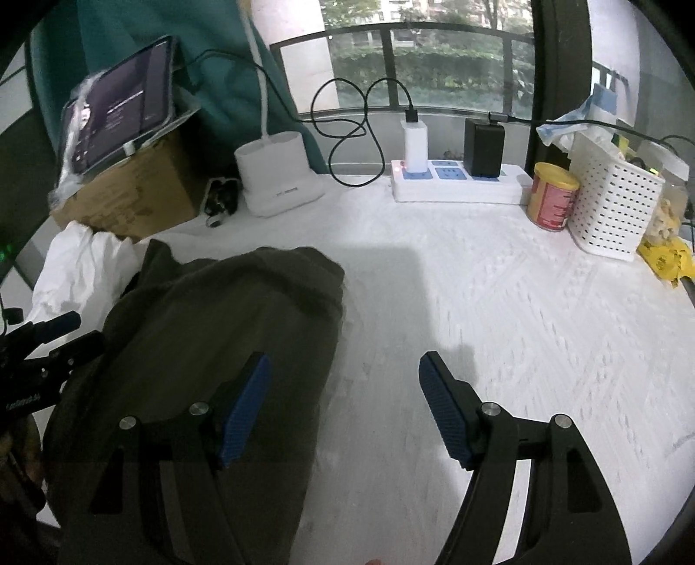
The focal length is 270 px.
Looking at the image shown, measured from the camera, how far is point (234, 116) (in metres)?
0.284

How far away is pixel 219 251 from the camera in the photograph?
0.875 ft

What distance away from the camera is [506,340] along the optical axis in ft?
0.520

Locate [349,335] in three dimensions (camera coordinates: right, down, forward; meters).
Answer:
(0.004, 0.036, 0.182)

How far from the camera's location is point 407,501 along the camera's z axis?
4.10 inches

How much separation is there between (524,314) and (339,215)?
20.5 centimetres

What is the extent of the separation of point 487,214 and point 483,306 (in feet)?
0.423

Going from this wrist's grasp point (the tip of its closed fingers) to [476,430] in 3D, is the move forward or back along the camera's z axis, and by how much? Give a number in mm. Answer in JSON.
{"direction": "back", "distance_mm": 65}

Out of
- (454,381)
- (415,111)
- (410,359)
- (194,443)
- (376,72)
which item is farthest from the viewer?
(376,72)

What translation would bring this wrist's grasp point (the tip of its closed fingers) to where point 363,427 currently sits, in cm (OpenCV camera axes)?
(1.0, 4.6, 0.9)

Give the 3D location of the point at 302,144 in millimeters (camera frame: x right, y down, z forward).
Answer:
(-53, -178, 309)

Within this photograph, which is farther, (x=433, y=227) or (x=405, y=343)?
(x=433, y=227)

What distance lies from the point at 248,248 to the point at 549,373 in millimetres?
287

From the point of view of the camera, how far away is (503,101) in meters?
1.266

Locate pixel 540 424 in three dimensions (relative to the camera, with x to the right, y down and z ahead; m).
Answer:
(0.066, 0.047, 0.063)

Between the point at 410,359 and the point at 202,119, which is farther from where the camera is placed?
the point at 202,119

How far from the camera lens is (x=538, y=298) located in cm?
17.5

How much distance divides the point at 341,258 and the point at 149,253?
0.675ft

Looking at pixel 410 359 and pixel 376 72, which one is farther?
pixel 376 72

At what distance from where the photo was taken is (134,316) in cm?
18.8

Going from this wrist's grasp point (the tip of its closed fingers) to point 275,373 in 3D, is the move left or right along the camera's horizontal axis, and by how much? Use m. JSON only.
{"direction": "left", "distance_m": 0.040}

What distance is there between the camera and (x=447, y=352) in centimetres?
16.2

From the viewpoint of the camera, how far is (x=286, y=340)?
0.515 ft

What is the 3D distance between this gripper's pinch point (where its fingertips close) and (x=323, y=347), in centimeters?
3.1

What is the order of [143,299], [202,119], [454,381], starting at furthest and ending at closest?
[202,119], [143,299], [454,381]

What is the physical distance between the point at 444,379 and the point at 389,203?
9.28 inches

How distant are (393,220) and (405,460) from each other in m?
0.217
